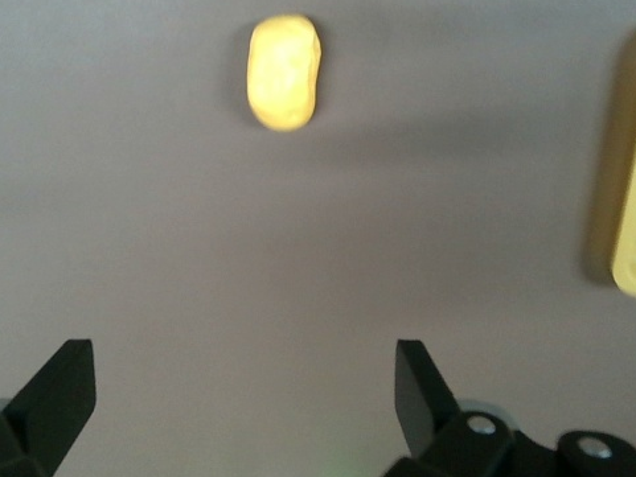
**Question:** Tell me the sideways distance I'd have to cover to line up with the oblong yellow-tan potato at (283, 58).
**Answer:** right: 0.014 metres

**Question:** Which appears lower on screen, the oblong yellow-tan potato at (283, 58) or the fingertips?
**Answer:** the fingertips

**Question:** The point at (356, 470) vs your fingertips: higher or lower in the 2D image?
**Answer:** lower

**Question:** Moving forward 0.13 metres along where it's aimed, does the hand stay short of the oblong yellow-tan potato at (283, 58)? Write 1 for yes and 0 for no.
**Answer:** 1

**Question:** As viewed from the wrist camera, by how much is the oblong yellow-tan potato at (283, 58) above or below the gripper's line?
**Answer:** up: 0.135 metres

